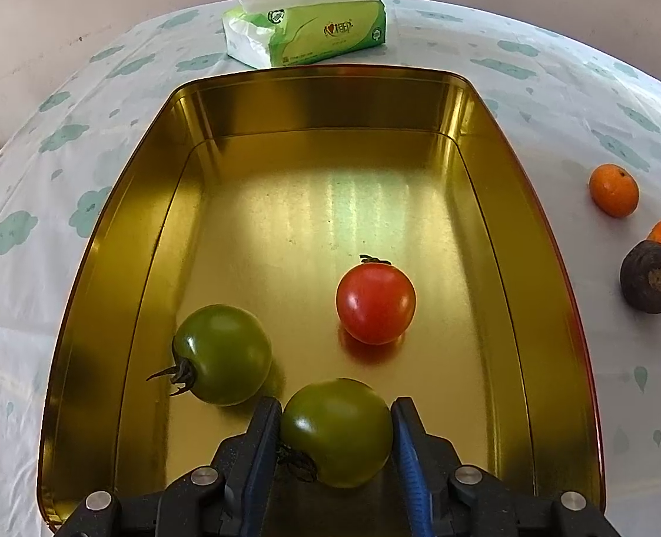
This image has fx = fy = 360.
Which sits further from the lens, pixel (261, 82) or pixel (586, 65)? pixel (586, 65)
Find the distance between pixel (152, 337) and pixel (429, 462). In centimetres, please. 13.1 centimeters
How far away does pixel (429, 462) sit from the point where this was shot, in centimetres? 7.7 centimeters
Report the depth value at pixel (141, 277). In centimetres, please. 16.3 centimeters
How far back from the lens is pixel (203, 203), in centimetres? 19.6 centimeters
At what distance from the camera does pixel (152, 337) appear, in centimetres? 15.1 centimeters
